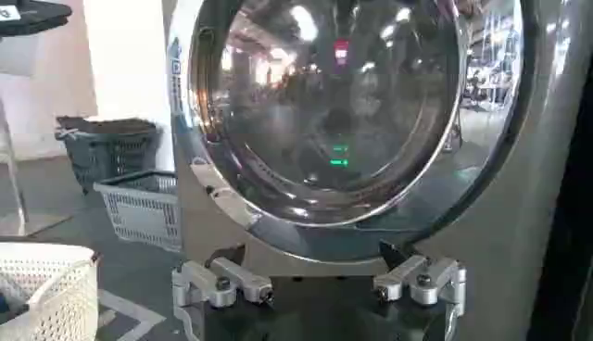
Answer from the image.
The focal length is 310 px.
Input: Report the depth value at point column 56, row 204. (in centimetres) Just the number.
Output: 157.7
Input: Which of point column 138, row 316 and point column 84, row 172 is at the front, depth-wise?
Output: point column 138, row 316
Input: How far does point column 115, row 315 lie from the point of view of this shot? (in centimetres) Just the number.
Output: 77.9
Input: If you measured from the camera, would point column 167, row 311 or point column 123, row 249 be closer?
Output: point column 167, row 311
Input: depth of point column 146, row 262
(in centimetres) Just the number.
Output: 103.5
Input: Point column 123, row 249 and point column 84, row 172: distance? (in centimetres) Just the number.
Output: 72.3
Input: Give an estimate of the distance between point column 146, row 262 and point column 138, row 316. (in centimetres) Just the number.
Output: 28.7
